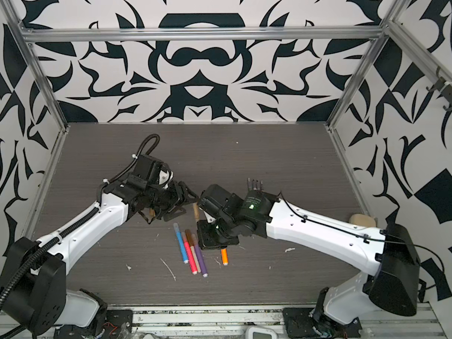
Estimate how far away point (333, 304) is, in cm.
61.9
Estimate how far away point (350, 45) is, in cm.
100.7
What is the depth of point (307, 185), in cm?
105.0
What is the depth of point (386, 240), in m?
0.442
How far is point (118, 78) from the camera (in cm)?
111.1
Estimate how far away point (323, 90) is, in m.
1.150
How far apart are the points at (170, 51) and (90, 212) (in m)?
0.694
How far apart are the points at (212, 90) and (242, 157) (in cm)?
29.8
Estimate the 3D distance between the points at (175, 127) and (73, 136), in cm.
44.4
